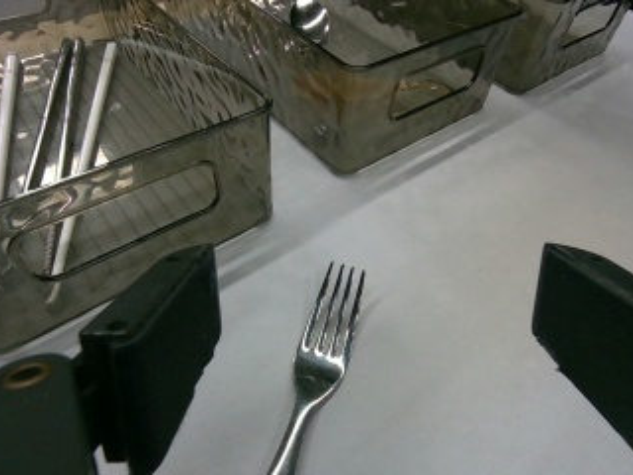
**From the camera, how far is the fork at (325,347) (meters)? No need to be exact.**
Roughly 0.20 meters

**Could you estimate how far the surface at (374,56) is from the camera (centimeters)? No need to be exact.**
Roughly 38 centimeters

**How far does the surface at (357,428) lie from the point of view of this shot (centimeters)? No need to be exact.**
Roughly 18 centimeters

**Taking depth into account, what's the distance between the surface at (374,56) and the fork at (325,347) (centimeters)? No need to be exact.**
Roughly 28 centimeters

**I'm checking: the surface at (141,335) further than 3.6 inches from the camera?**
No

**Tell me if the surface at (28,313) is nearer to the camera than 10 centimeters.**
No

